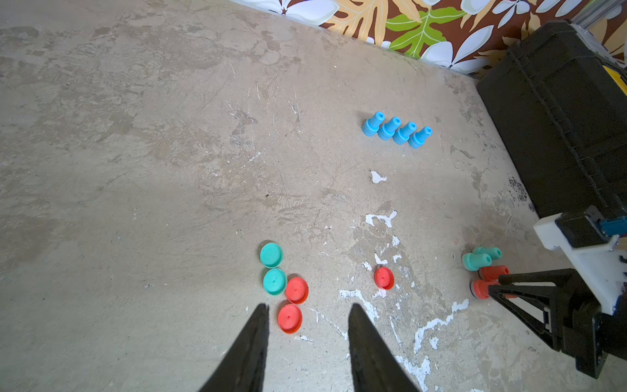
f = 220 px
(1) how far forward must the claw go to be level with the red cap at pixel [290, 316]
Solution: Still 0.09 meters.
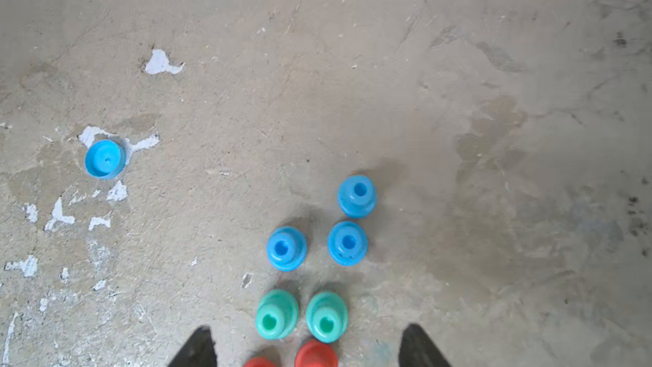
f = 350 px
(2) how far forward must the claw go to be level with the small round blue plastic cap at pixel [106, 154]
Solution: Still 0.16 meters.
